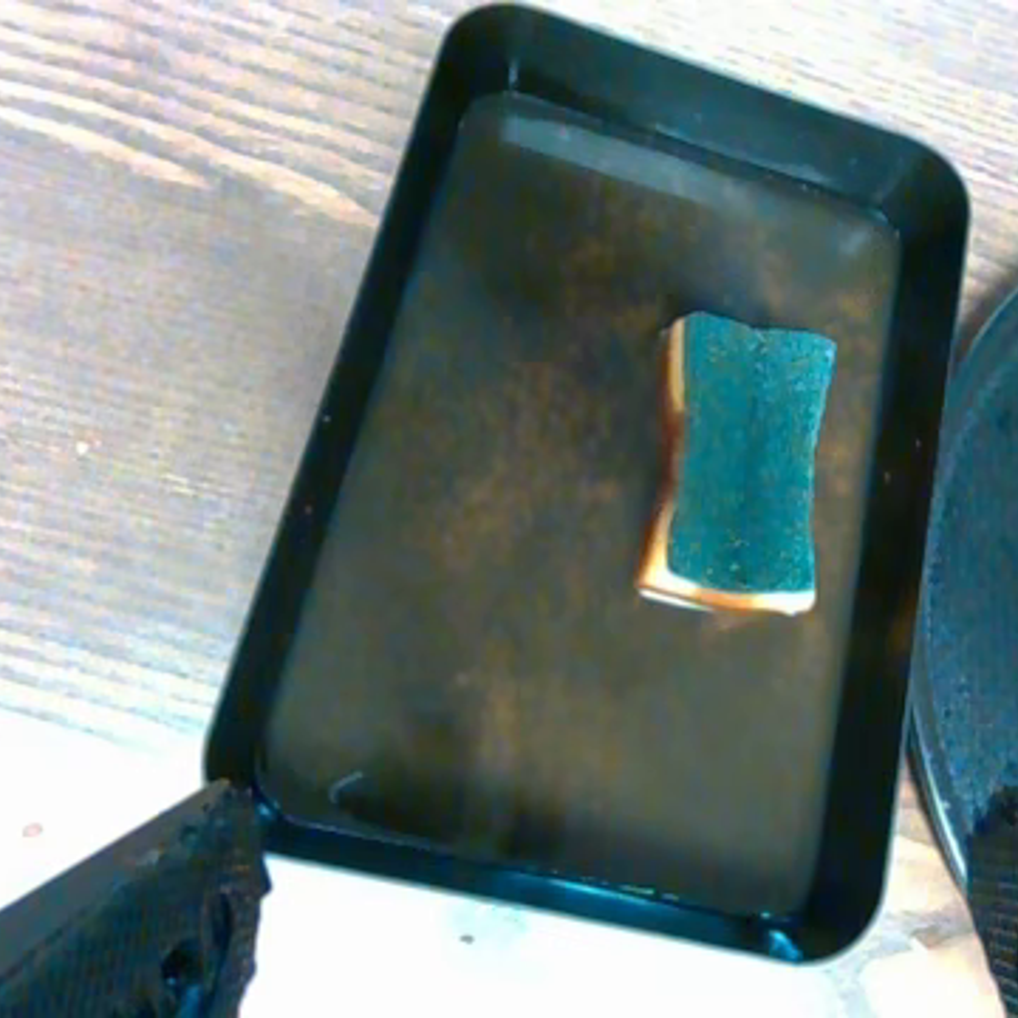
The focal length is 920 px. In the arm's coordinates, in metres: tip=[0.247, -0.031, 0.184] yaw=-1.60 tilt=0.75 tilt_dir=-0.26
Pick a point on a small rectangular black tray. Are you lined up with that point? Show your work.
Small rectangular black tray: at (513, 736)
Where the gripper would land if lowered vertically: (474, 790)
Error right in the picture: about 0.012 m
Error up in the picture: about 0.016 m
Picture right, in the arm's axes = (cos(yaw), sin(yaw)) = (cos(-1.60), sin(-1.60)) = (-0.029, -1.000)
Picture up, in the arm's axes = (-sin(yaw), cos(yaw)) = (1.000, -0.029)
Move = error right * picture right + error up * picture up = 0.012 * (-0.029, -1.000) + 0.016 * (1.000, -0.029) = (0.016, -0.012) m
New position = tip + move = (0.247, -0.031) + (0.016, -0.012) = (0.263, -0.043) m
Distance to move = sqrt(0.016^2 + (-0.012)^2) = 0.02000 m
Lined up (within 0.02 m)? 0.02000 >= 0.02, so no
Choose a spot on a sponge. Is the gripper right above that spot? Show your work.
Sponge: at (728, 561)
Where the gripper would land if lowered vertically: (474, 790)
Error right in the picture: about 0.072 m
Error up in the picture: about 0.069 m
Picture right, in the arm's axes = (cos(yaw), sin(yaw)) = (cos(-1.60), sin(-1.60)) = (-0.029, -1.000)
Picture up, in the arm's axes = (-sin(yaw), cos(yaw)) = (1.000, -0.029)
Move = error right * picture right + error up * picture up = 0.072 * (-0.029, -1.000) + 0.069 * (1.000, -0.029) = (0.067, -0.074) m
New position = tip + move = (0.247, -0.031) + (0.067, -0.074) = (0.314, -0.105) m
Distance to move = sqrt(0.067^2 + (-0.074)^2) = 0.100 m
Lined up (within 0.02 m)? 0.100 >= 0.02, so no
